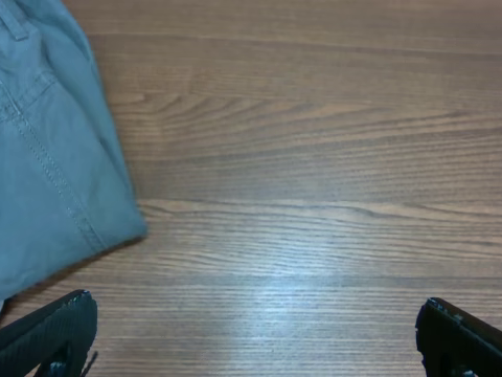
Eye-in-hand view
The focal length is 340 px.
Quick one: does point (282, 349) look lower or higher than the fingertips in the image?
lower
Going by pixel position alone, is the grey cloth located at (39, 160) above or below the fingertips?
above
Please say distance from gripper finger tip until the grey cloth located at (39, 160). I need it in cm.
23.5
